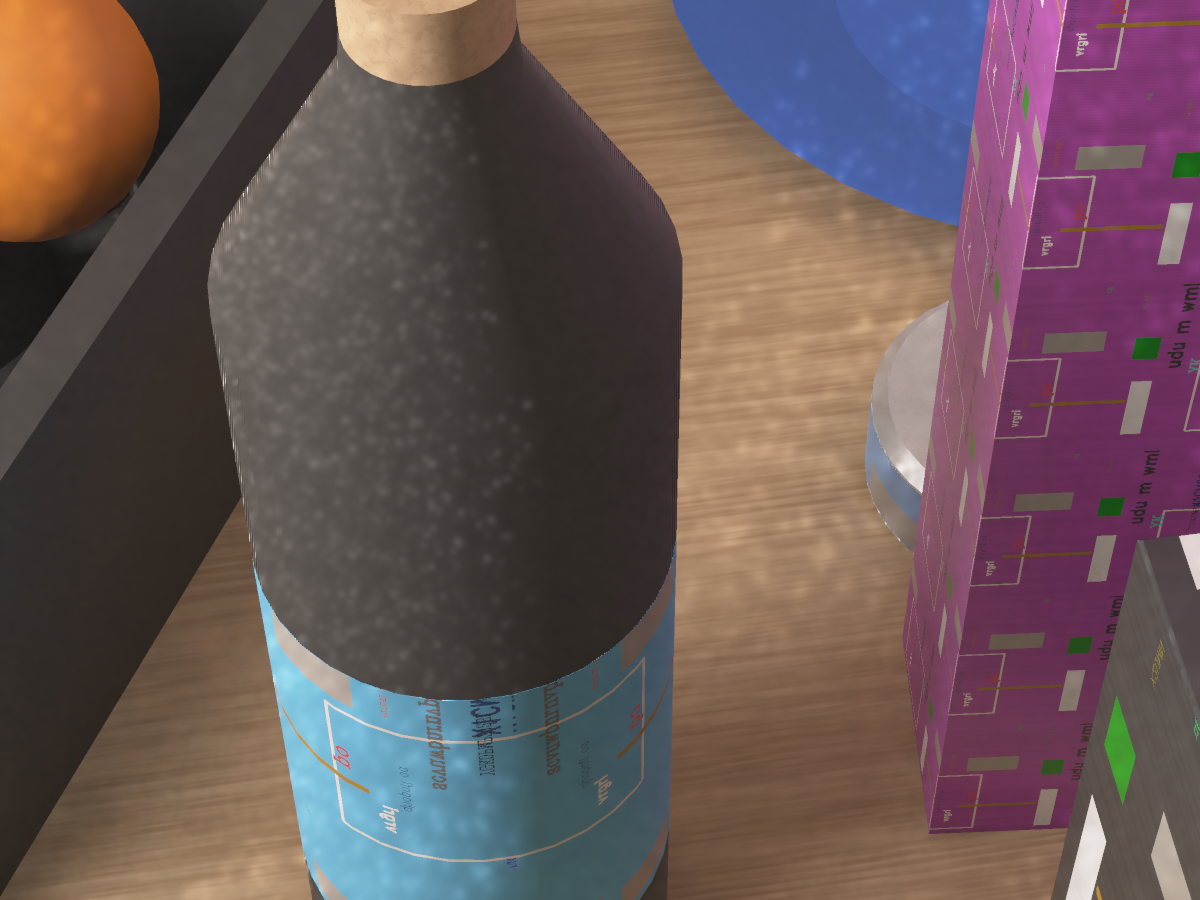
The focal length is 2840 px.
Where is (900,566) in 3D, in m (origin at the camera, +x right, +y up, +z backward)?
(0.081, -0.032, -0.770)

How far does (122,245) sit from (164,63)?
13.4 centimetres

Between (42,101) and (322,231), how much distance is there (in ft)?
0.736

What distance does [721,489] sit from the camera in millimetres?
787

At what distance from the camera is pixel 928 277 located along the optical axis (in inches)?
32.85

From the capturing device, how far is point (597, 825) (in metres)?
0.616

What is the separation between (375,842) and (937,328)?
245 mm

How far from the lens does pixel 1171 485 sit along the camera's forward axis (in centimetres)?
60.7

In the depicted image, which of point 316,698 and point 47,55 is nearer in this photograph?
point 316,698

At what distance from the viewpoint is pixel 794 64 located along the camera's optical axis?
2.863 feet

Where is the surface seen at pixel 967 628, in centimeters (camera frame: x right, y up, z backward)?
(8.4, -4.1, -64.6)

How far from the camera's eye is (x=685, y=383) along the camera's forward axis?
2.658ft

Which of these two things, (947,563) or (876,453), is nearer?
(947,563)

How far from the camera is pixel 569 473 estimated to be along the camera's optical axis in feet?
1.683

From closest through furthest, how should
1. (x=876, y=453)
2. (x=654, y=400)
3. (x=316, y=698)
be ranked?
(x=654, y=400)
(x=316, y=698)
(x=876, y=453)

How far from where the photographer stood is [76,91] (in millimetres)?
694

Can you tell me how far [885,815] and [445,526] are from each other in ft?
0.799

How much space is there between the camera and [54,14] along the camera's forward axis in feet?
2.282

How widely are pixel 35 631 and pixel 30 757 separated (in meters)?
0.038

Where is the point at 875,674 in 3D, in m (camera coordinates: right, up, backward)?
(0.073, -0.059, -0.748)

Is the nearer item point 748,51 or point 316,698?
point 316,698

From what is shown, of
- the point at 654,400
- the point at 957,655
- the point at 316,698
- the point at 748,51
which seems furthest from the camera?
the point at 748,51

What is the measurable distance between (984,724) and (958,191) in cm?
21.2
